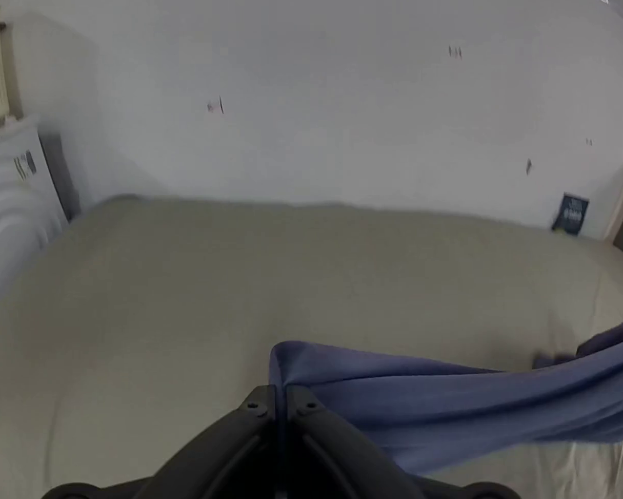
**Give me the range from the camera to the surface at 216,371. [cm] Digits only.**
35.4

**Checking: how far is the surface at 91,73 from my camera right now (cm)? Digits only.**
62.2

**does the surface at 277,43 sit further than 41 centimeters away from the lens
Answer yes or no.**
yes

